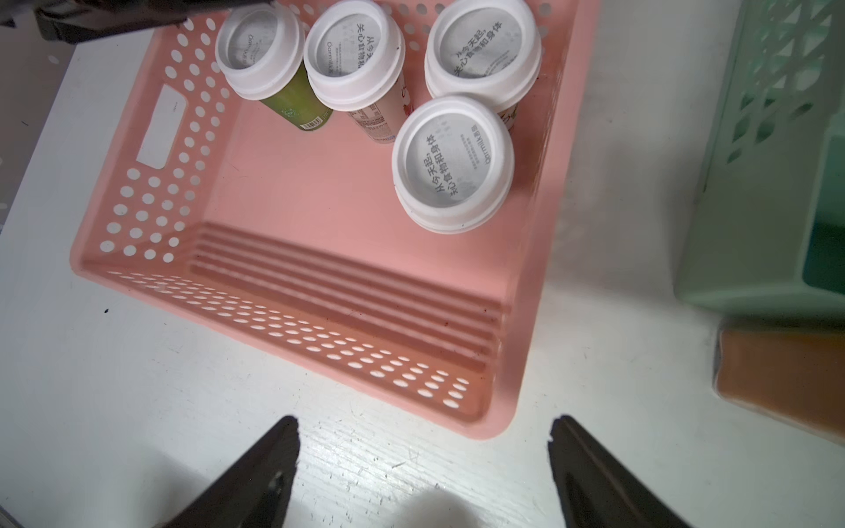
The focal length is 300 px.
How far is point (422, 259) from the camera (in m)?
0.245
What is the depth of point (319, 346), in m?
0.190
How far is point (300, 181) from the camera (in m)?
0.284
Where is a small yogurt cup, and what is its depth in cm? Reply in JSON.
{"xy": [453, 149], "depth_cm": 16.8}
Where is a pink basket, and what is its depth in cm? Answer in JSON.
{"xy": [265, 237], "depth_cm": 28.4}
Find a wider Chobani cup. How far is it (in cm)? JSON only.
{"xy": [356, 41], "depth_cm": 20.4}
